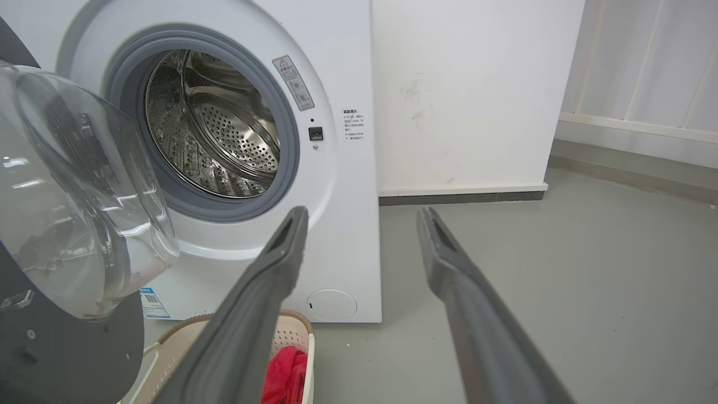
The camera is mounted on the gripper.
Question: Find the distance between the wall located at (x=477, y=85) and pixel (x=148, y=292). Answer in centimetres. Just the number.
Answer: 112.5

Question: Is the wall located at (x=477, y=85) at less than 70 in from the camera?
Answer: Yes.

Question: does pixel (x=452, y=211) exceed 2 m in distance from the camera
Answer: No.

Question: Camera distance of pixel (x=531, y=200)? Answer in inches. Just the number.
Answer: 44.3

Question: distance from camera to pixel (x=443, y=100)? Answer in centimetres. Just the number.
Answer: 95.8

